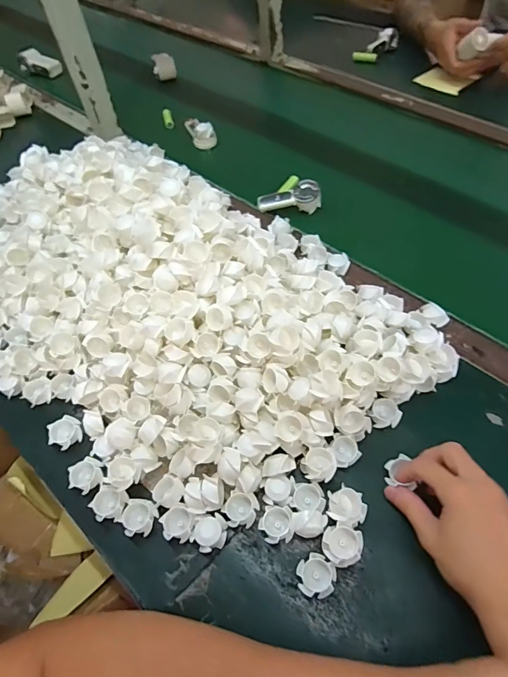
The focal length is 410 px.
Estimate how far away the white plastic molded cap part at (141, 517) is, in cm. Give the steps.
Edge pixels: (120, 515), (158, 515)
True span ≈ 3.4 cm
Span in the image = 158 − 120 = 38 px
Depth = focal length × true span ÷ span in the image = 410 × 3.4 ÷ 38 = 36.7 cm
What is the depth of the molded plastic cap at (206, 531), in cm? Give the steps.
Edge pixels: (207, 514), (207, 553)
True span ≈ 3.4 cm
Span in the image = 553 − 514 = 39 px
Depth = focal length × true span ÷ span in the image = 410 × 3.4 ÷ 39 = 35.7 cm
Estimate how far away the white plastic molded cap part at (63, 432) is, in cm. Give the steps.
Edge pixels: (65, 414), (65, 450)
True span ≈ 3.7 cm
Span in the image = 450 − 414 = 36 px
Depth = focal length × true span ÷ span in the image = 410 × 3.7 ÷ 36 = 42.1 cm
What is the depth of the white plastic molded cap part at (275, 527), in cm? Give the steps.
Edge pixels: (276, 505), (276, 544)
True span ≈ 3.5 cm
Span in the image = 544 − 505 = 39 px
Depth = focal length × true span ÷ span in the image = 410 × 3.5 ÷ 39 = 36.8 cm
